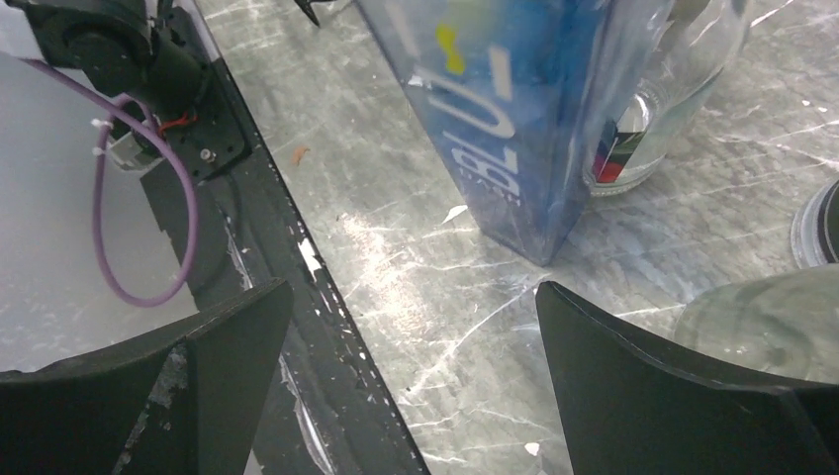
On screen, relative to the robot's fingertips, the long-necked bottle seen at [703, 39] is higher.
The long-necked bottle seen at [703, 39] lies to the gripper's right.
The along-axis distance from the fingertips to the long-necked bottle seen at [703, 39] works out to 3.9 in.
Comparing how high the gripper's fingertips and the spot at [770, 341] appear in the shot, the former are higher.
